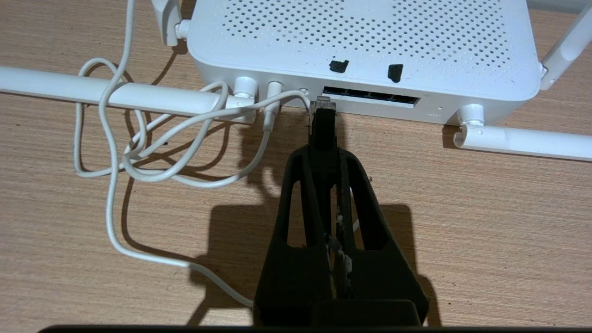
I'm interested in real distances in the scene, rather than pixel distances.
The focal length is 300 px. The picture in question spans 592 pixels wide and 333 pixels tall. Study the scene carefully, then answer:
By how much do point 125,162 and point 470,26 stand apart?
192 millimetres

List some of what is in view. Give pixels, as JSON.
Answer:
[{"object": "ethernet cable", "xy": [323, 104]}]

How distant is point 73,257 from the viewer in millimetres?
157

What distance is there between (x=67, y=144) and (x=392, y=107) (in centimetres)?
19.2

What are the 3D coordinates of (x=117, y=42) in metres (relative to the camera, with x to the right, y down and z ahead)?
(-0.119, -0.085, 0.201)

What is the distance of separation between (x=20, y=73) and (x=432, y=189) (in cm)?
23.6

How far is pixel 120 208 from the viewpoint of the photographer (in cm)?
16.5

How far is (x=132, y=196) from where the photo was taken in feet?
0.550

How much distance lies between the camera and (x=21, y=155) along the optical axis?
6.82 inches

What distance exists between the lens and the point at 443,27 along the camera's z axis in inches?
6.53

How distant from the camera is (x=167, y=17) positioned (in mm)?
170

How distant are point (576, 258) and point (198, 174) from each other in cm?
21.9

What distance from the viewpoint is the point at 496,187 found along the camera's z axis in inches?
6.96

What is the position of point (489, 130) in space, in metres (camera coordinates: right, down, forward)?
(0.103, -0.020, 0.158)

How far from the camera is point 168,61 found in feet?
0.648
